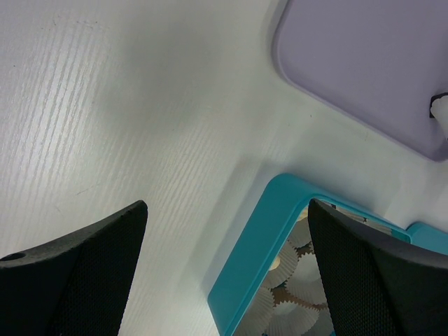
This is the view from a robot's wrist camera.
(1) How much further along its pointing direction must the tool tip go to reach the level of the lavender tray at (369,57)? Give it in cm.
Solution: 18.3 cm
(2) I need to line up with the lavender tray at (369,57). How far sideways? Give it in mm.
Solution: 146 mm to the right
